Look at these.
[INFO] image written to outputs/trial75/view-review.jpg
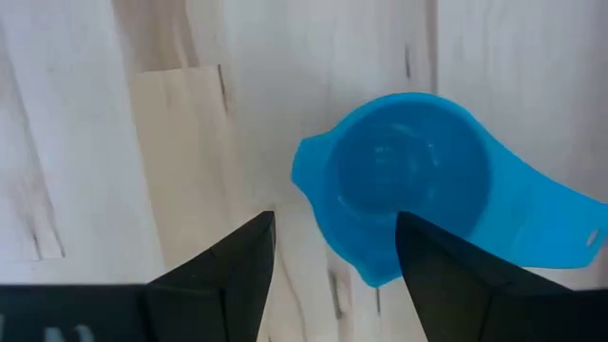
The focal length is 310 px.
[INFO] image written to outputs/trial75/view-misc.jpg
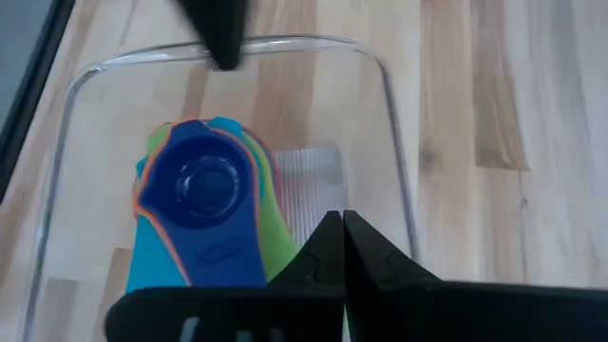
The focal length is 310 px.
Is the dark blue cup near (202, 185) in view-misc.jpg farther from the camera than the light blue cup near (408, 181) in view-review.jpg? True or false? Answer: True.
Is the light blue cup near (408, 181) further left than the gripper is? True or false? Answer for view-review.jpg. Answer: False.
